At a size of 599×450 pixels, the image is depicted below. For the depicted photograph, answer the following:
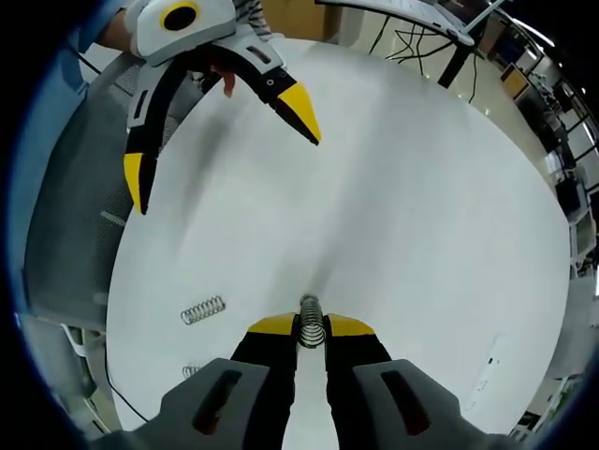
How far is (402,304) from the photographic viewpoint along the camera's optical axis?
17.7 cm

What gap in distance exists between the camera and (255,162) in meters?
0.208

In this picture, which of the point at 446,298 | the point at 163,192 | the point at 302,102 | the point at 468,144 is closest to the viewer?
the point at 302,102

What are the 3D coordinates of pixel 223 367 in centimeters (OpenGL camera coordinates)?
(-2.9, -4.7, -5.1)

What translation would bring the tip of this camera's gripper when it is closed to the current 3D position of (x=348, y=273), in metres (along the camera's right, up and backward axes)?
(0.035, 0.019, -0.058)

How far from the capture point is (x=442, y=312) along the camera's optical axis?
0.174 metres

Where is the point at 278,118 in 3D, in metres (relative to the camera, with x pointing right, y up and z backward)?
(-0.037, 0.140, -0.223)

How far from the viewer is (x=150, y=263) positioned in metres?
0.180

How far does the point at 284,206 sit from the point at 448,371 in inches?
11.55

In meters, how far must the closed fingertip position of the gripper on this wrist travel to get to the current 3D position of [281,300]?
0.059

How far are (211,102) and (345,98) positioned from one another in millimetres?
201

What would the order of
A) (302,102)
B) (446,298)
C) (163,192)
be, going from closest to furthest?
(302,102), (446,298), (163,192)

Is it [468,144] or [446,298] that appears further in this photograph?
[468,144]

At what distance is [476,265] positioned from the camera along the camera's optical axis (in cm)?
18.6

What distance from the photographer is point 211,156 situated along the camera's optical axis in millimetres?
211

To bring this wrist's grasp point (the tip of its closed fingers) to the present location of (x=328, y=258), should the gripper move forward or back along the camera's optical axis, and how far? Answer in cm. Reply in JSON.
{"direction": "forward", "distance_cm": 6.1}

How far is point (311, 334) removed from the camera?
3.88 inches

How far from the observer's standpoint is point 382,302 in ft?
0.582

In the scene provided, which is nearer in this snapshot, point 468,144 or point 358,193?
point 358,193

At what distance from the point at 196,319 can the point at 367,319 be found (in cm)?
17.6

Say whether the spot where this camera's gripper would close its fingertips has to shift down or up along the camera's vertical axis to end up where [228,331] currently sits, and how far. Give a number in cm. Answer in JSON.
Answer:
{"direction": "down", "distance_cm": 4.1}

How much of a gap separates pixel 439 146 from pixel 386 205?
5.64 inches

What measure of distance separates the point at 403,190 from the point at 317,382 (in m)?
0.227

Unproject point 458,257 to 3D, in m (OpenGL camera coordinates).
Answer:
(0.182, -0.034, -0.188)

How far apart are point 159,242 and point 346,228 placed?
0.702ft

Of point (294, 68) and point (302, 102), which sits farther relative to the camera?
point (294, 68)

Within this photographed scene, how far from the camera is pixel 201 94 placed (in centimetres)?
23.9
